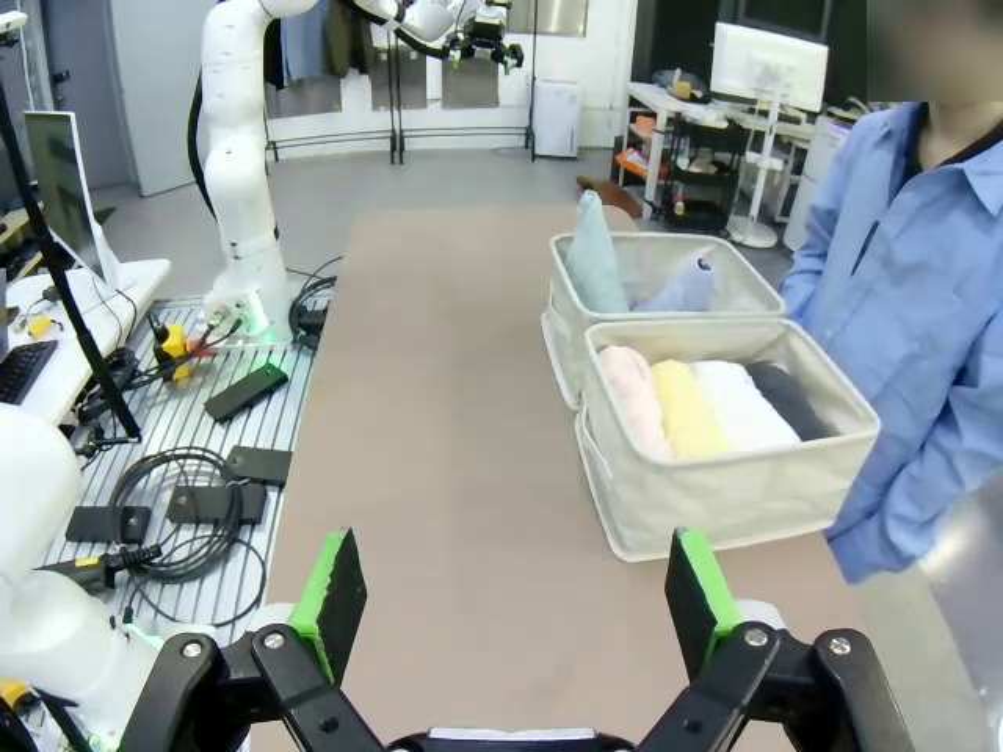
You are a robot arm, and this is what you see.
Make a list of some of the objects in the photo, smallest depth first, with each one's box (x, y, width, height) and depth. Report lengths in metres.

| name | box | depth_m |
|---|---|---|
| white fabric storage basket | [575, 320, 304, 241] | 0.502 |
| white rolled towel | [691, 360, 110, 91] | 0.570 |
| light blue cloth | [782, 103, 221, 478] | 0.570 |
| yellow rolled towel | [652, 360, 78, 99] | 0.582 |
| pink rolled towel | [599, 346, 75, 116] | 0.601 |
| dark gray rolled towel | [746, 362, 86, 80] | 0.636 |
| light blue cloth | [564, 191, 66, 122] | 0.729 |
| computer monitor | [25, 111, 99, 182] | 0.752 |
| white fabric storage basket | [542, 233, 243, 176] | 0.819 |
| black keyboard | [0, 342, 58, 62] | 0.850 |
| computer monitor | [710, 24, 119, 89] | 2.528 |
| white computer tower | [784, 116, 65, 136] | 2.595 |
| light blue cloth | [281, 0, 50, 83] | 3.270 |
| white computer tower | [533, 80, 48, 78] | 3.823 |

